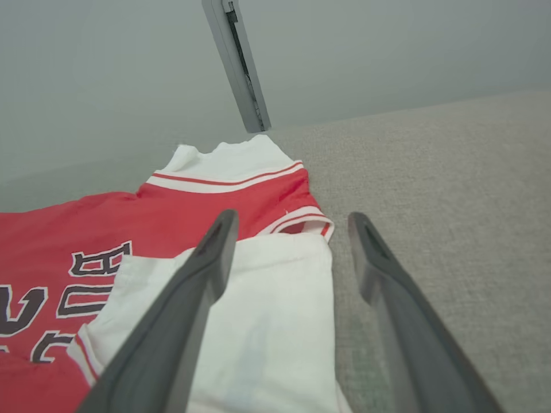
Which is closer: the surface at 20,326, the surface at 19,124?

surface at 20,326

Which is closer: the surface at 82,354, the surface at 19,20?

surface at 82,354

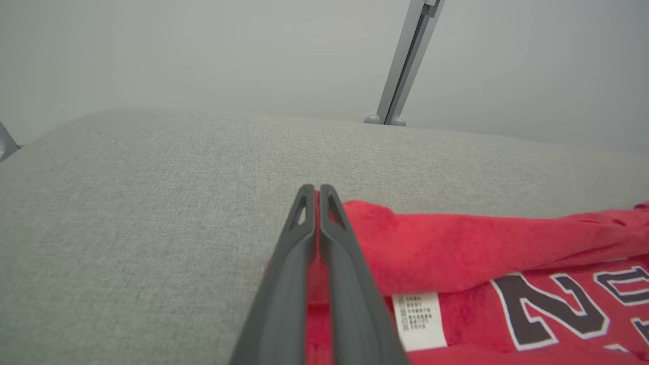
Which is closer: the surface at 398,69, the surface at 100,337?

surface at 100,337

Which is closer: the surface at 518,328, the surface at 171,123?

surface at 518,328

